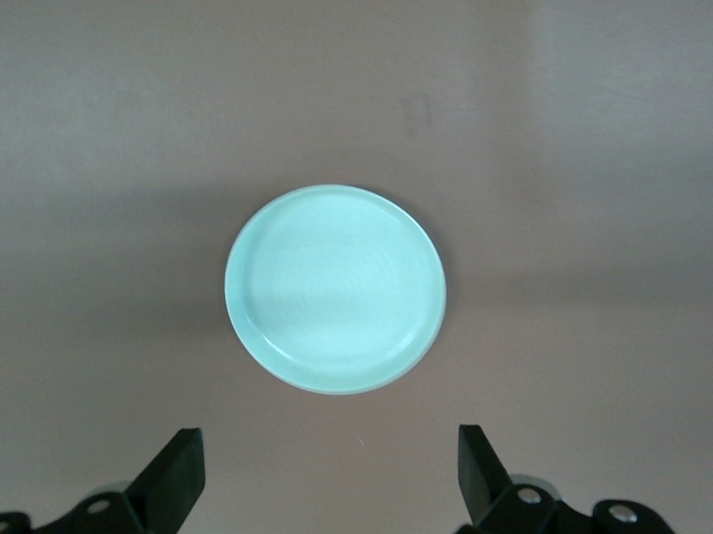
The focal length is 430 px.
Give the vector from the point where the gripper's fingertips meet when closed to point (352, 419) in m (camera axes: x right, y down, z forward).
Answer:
(0.003, 0.082, 0.255)

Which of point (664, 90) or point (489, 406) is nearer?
point (664, 90)

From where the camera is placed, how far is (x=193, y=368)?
40.7 centimetres

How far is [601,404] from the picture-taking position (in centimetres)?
40.8

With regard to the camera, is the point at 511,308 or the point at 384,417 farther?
the point at 384,417

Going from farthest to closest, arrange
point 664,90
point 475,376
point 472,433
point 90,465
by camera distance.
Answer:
point 90,465, point 475,376, point 664,90, point 472,433

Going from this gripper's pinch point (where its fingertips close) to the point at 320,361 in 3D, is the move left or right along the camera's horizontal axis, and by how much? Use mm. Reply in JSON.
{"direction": "left", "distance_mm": 26}

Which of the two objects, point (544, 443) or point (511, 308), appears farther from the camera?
point (544, 443)

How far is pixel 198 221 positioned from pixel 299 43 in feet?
0.540

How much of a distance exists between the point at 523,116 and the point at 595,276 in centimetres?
15.2

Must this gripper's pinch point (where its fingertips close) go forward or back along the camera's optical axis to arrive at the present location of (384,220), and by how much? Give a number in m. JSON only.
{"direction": "forward", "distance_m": 0.196}

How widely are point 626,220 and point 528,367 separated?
6.02 inches

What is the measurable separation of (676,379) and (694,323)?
0.188 feet

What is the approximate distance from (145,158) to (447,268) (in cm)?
26.8

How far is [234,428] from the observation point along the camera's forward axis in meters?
0.425

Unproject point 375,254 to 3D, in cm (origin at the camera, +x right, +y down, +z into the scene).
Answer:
(1.4, -1.5, 36.9)

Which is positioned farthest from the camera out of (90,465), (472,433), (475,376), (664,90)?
(90,465)

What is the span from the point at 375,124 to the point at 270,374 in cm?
24.4

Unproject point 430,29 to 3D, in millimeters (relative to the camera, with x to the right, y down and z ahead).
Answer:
(53, -181, 320)

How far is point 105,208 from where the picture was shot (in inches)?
14.36

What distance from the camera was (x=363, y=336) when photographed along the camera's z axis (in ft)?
1.285

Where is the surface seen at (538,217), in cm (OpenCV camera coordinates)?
(14.9, -4.5, 35.9)

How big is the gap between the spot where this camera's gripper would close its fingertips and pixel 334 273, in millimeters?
220

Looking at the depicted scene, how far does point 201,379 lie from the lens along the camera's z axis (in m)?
0.410

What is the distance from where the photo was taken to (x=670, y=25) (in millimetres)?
316

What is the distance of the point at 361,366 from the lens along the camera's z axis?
40.0 centimetres

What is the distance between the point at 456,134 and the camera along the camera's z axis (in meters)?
0.342
